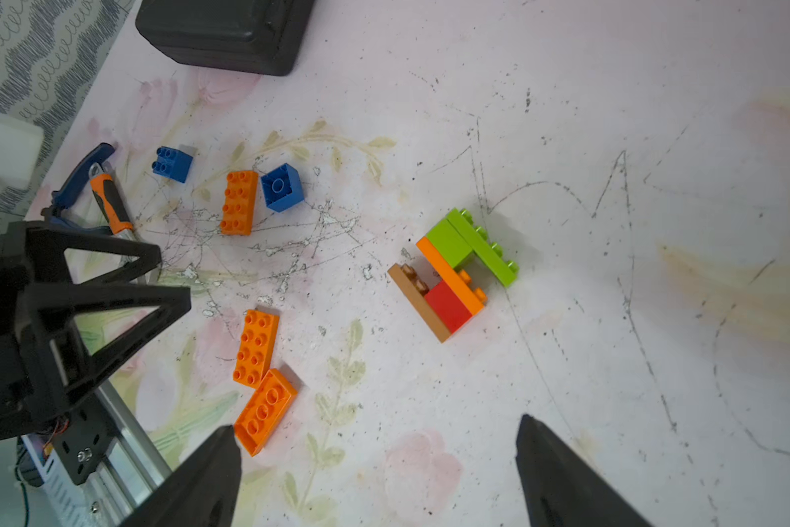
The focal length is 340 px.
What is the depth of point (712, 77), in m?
0.23
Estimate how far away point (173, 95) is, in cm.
42.9
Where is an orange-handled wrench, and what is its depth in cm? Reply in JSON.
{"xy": [108, 201], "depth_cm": 41.9}
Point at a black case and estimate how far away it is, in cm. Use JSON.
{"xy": [233, 9], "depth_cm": 31.8}
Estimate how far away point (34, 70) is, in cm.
47.5
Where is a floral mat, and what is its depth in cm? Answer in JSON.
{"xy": [627, 113], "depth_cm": 24.4}
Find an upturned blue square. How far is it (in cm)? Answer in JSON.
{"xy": [282, 186], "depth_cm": 32.8}
